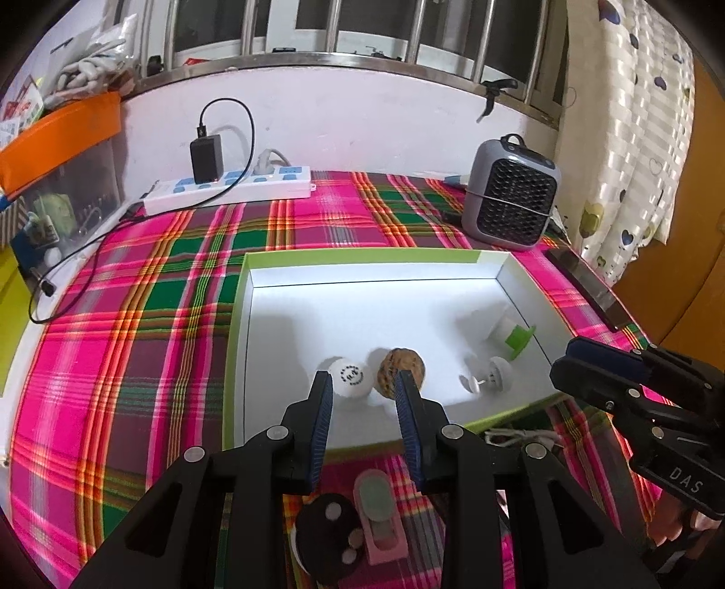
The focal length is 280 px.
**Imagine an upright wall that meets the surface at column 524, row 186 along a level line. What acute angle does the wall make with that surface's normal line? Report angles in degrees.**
90

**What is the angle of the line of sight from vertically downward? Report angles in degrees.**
48

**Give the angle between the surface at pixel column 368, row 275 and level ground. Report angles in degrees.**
86

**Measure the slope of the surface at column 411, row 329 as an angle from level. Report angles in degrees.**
1

